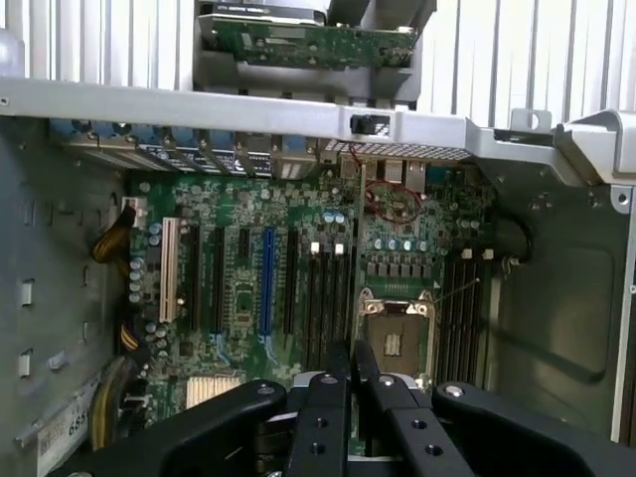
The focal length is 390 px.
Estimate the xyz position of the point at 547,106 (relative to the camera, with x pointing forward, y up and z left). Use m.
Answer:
(0.390, 0.137, -0.232)

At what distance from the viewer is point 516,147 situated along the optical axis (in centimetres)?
22.2

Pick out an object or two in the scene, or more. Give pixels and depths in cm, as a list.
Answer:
- CPU socket (397, 339): 36.2 cm

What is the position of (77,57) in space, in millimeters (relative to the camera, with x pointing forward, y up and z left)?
(334, 161, 208)

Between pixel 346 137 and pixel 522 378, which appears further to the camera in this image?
pixel 522 378

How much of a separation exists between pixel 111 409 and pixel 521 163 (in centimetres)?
31.0

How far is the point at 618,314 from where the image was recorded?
0.229 metres

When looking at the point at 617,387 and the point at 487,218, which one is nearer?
the point at 617,387

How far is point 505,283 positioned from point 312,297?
177 mm

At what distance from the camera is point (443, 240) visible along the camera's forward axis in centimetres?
36.2

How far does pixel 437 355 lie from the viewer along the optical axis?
368mm

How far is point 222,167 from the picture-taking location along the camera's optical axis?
298mm

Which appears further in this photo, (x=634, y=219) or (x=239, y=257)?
(x=239, y=257)

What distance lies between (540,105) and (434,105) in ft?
0.366

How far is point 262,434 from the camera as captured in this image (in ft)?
0.320

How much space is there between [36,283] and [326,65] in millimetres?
267

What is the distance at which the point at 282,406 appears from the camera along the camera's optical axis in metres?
0.101

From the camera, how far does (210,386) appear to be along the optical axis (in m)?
0.342
